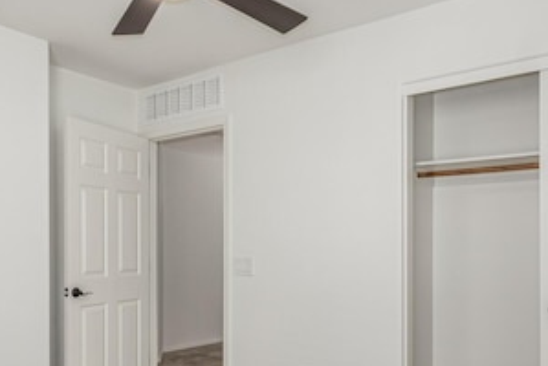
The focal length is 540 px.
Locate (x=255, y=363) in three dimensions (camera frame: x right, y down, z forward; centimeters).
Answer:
(-13, 123, 357)

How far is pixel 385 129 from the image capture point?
319cm

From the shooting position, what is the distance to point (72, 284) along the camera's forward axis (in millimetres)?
3572

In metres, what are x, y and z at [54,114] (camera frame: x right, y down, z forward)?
(-1.60, -0.48, 3.98)

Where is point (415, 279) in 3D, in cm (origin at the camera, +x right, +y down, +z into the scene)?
(84, 59, 325)

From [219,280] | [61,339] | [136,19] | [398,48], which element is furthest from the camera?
[219,280]

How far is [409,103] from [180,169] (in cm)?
398

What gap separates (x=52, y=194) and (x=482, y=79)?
2882 millimetres

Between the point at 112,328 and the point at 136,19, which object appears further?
the point at 112,328

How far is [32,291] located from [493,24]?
119 inches

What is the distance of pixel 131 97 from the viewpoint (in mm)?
4498

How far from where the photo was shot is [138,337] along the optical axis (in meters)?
4.08

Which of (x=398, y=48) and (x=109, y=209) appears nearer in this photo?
(x=398, y=48)

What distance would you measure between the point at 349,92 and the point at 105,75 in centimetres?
194

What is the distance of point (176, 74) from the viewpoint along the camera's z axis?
4.16m

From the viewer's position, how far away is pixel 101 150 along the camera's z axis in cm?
389

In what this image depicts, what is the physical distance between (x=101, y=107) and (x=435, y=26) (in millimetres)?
2515

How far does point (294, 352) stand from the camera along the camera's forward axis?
11.1 ft

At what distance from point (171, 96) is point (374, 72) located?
5.59 feet

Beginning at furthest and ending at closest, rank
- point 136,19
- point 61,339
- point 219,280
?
point 219,280 → point 61,339 → point 136,19

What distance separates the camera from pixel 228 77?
3928mm

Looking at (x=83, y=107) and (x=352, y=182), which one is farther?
(x=83, y=107)

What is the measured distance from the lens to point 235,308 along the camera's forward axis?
3709 millimetres
